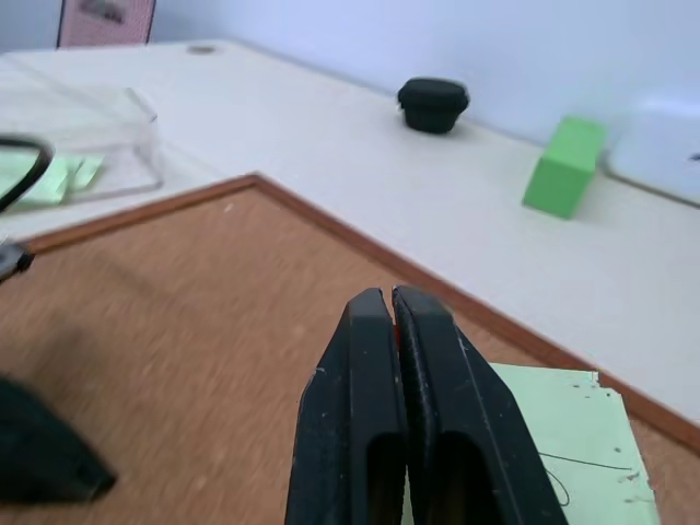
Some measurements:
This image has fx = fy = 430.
Using depth, how far is the spot at (253, 429) from the green note at pixel (551, 439) in metres? Answer: 0.119
Identify whichever of the spot at (253, 429) and the green note at pixel (551, 439) lies farther from the camera. Answer: spot at (253, 429)
Please determine how far apart the spot at (398, 137) and the spot at (539, 401) are. Measure in metres. Answer: 0.478
Is it the spot at (156, 278) or the spot at (398, 137) that's farther from the camera? Answer: spot at (398, 137)
Tell which is farther away: the spot at (342, 349) or the spot at (308, 327). Answer: spot at (308, 327)
The spot at (539, 401) and the spot at (193, 326): which is further from the camera? Answer: spot at (193, 326)
distance from the spot at (156, 278) to the spot at (342, 349) in metres? Answer: 0.204
